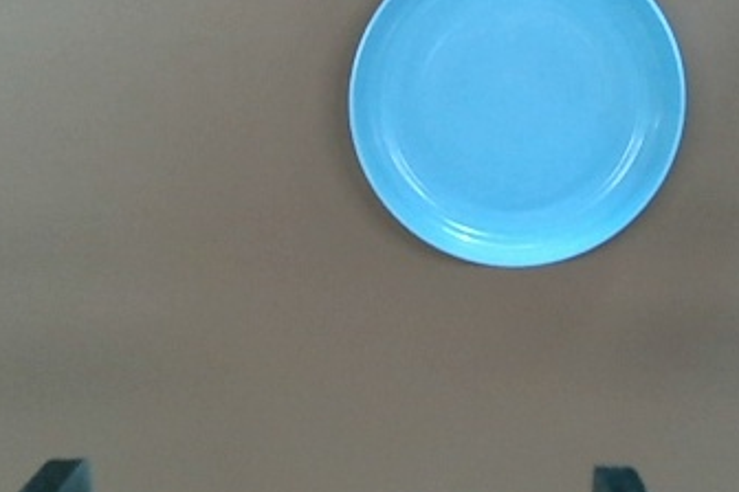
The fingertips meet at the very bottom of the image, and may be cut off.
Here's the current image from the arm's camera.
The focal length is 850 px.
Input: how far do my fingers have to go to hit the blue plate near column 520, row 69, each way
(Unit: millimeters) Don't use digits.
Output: eighty-four millimetres right, eighty-four millimetres up, three hundred seventy millimetres forward
